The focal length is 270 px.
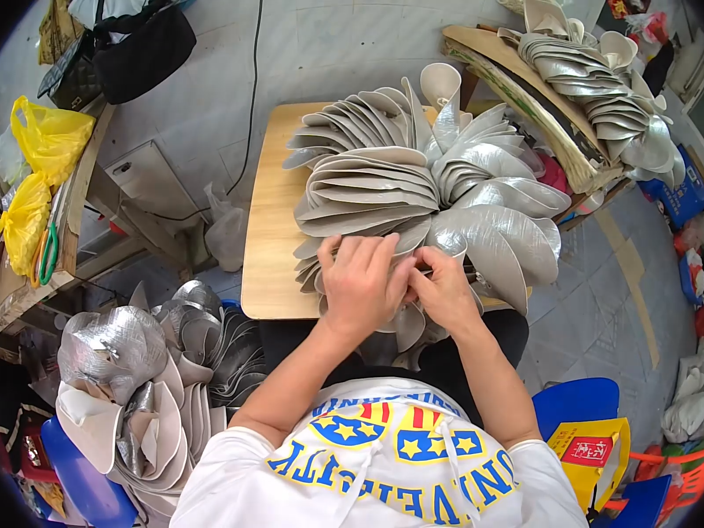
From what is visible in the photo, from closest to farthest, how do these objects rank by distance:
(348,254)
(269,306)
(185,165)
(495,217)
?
(348,254) → (495,217) → (269,306) → (185,165)

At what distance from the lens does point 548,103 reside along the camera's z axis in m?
0.417

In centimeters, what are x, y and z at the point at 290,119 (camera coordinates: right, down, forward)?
(-15.7, -36.1, 59.9)

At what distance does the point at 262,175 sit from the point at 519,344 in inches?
27.07

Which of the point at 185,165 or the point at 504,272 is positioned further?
the point at 185,165

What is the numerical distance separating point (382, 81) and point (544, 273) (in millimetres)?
762

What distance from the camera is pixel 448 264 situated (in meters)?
0.292

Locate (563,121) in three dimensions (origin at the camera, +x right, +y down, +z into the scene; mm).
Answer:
(469, -317, 401)

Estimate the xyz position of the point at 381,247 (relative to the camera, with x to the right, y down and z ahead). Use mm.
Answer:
(31, -17, 288)

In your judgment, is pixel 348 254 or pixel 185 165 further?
pixel 185 165

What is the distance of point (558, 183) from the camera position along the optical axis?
91.3cm

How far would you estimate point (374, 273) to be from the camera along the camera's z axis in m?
0.271

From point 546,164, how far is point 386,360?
1.081 metres

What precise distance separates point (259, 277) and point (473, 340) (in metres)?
0.374

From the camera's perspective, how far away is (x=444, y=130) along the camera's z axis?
0.459 meters

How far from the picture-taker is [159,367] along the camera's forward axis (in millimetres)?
371

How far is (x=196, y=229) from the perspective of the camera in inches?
36.57

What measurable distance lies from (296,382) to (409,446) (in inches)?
5.83

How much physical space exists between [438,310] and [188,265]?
0.958 metres

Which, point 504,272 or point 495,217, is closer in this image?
point 504,272

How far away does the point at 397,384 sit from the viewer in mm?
349

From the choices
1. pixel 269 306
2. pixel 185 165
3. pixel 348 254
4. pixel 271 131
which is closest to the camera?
pixel 348 254

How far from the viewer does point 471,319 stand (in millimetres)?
271
